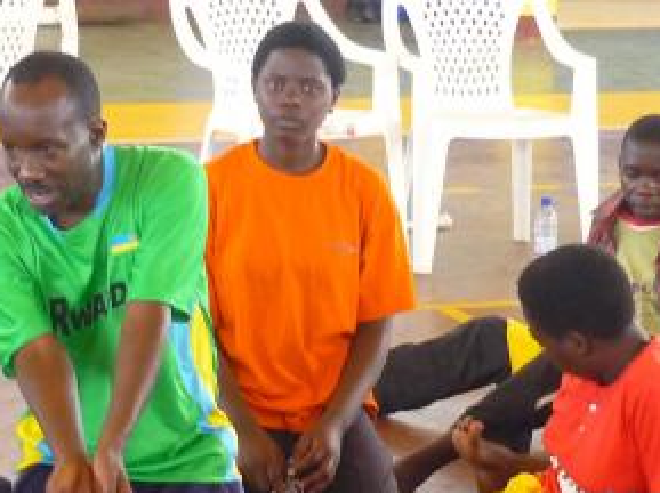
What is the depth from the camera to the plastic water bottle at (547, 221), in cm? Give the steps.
Opposite edges: (544, 194), (544, 253)
Actual size parallel to the image plane ≈ 21.6 cm
Size in the image = 253 - 194 = 59 px
Focal length ≈ 2100 px
Distance = focal length · actual size / size in the image = 2100 · 21.6 / 59 = 768.8 cm
